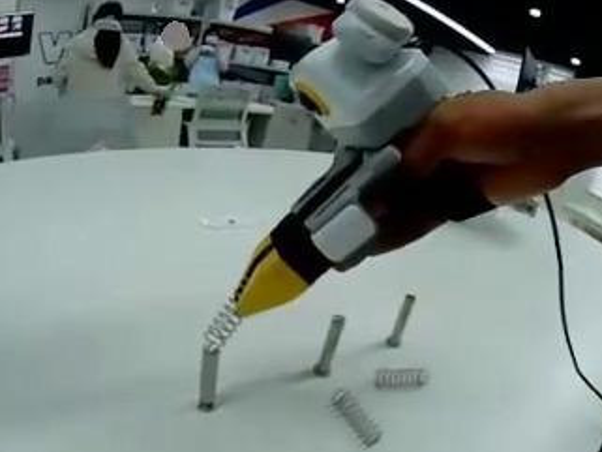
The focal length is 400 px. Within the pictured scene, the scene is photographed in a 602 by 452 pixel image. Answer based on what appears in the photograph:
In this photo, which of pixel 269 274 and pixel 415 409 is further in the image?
pixel 415 409

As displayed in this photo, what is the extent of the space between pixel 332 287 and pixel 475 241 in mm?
515

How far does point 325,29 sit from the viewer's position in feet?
19.79

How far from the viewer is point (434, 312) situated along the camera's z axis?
1.595 feet

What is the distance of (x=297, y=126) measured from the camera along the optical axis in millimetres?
3380

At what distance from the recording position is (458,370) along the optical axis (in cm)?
37.7

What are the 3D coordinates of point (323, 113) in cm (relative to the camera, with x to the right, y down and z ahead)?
(1.4, -6.7, 22.9)

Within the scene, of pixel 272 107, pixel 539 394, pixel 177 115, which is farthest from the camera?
pixel 272 107

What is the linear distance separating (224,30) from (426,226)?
600.6cm

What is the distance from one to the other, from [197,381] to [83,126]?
1.15 m

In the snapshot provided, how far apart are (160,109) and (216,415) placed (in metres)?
2.89

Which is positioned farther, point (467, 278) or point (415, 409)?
point (467, 278)

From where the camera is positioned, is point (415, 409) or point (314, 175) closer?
point (415, 409)

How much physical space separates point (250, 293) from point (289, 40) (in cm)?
446.5

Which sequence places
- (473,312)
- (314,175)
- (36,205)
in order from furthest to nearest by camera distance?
(314,175) > (36,205) > (473,312)

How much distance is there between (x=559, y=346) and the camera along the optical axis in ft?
1.57

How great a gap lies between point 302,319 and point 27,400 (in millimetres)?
279

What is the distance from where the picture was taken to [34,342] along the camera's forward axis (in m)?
0.29

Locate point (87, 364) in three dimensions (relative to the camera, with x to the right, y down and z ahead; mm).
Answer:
(-178, 108, 279)

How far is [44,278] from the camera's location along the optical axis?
384 millimetres

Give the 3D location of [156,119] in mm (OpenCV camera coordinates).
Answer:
(-1053, -847, 2791)

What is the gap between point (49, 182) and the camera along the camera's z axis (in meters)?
0.71

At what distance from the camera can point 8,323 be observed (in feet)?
0.99
